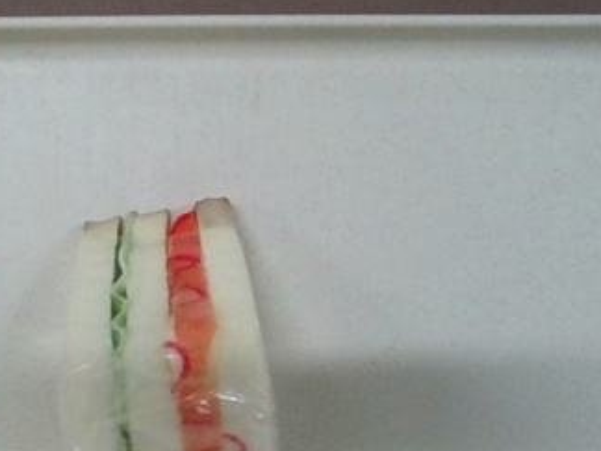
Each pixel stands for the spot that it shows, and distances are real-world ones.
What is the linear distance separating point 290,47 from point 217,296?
0.09 metres

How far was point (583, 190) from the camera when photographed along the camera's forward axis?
24.7cm

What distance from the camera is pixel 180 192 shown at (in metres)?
0.23

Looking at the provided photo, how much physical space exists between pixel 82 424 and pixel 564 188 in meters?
0.17

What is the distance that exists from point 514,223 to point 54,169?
0.482 feet

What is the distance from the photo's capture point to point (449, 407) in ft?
0.78

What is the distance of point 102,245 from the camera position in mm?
207

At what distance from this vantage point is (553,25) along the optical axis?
242 mm

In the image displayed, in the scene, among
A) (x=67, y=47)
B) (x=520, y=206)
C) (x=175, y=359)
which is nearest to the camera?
(x=175, y=359)

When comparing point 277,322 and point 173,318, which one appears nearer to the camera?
point 173,318

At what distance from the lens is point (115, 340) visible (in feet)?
0.57

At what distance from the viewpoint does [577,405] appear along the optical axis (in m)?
0.24

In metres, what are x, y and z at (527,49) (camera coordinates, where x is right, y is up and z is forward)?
(0.070, 0.054, 0.247)

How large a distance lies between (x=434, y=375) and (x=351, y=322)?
0.106ft

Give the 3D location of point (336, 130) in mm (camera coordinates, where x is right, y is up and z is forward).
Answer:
(10, 29, 236)

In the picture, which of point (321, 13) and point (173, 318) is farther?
point (321, 13)

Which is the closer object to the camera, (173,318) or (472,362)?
(173,318)

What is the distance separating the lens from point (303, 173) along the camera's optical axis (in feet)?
0.77

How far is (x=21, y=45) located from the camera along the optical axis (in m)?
0.22

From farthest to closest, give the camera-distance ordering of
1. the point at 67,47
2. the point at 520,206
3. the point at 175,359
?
the point at 520,206, the point at 67,47, the point at 175,359

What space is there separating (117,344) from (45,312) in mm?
55

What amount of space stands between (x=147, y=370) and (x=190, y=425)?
19 mm

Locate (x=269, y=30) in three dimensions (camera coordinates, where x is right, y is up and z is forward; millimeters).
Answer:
(-10, 60, 232)
